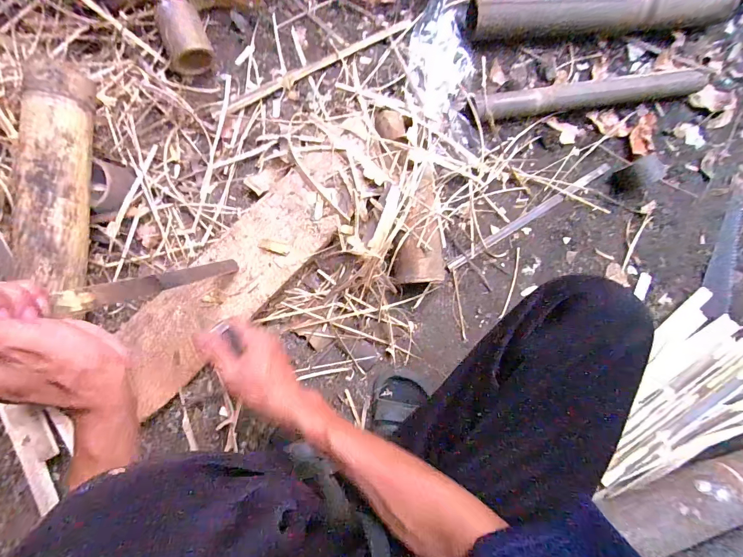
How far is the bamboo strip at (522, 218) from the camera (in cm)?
67.5
